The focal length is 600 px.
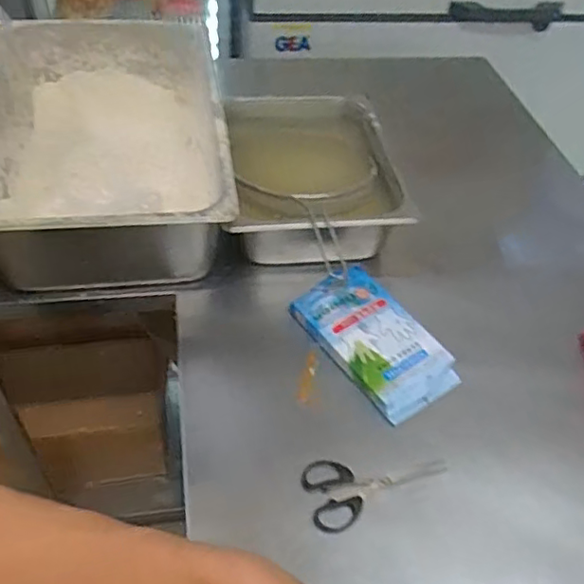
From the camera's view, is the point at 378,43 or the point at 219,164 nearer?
the point at 219,164

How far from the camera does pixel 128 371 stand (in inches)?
50.25

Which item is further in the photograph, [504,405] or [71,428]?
[71,428]

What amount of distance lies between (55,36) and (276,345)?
70.2 centimetres

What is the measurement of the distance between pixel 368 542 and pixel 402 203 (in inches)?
18.30

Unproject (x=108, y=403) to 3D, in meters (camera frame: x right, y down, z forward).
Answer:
(-0.375, 0.227, 1.229)

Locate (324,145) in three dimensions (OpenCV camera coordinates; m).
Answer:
(0.056, -0.251, 1.030)

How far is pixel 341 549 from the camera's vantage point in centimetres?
60.9

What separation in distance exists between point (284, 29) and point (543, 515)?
4.568 ft

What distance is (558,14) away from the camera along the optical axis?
1.767 meters

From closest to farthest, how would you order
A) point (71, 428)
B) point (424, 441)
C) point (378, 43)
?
point (424, 441)
point (71, 428)
point (378, 43)

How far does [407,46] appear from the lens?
1728 millimetres

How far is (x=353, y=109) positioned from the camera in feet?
3.283

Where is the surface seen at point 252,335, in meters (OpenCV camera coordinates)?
(-0.051, 0.056, 0.783)

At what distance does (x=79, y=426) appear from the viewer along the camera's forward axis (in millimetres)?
1214

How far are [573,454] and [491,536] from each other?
0.140 meters

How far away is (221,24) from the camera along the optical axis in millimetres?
1959

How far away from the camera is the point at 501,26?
1.745m

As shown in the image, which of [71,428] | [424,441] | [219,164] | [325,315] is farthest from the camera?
[71,428]

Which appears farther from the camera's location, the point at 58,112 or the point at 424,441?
the point at 58,112

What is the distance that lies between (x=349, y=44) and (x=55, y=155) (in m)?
0.972

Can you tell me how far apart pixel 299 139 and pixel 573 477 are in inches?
25.84

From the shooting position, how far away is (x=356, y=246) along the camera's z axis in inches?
34.06
